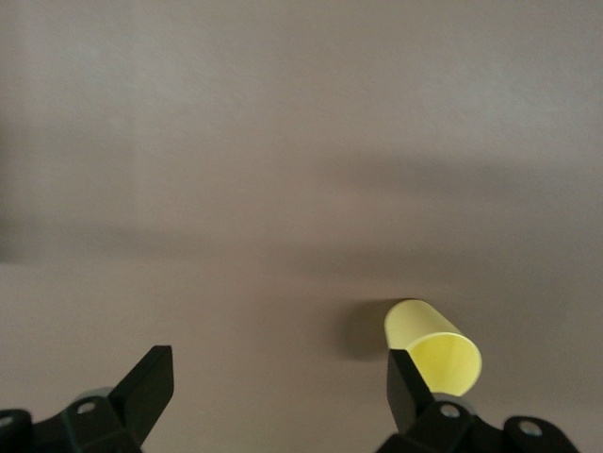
Operator: what is distance of point (22, 422) to the camera
No need to be exact.
Robot: The distance between the lens and point (22, 422) is 4 inches.
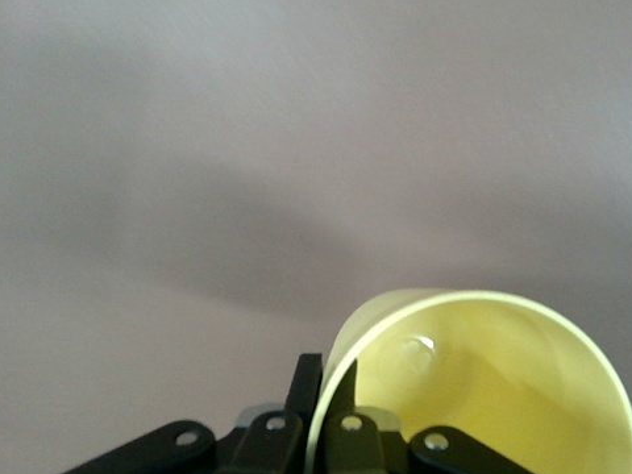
Operator: what is distance of point (179, 67) to the camera
No need to be exact.
Robot: The distance between the lens and point (179, 67) is 11 inches.
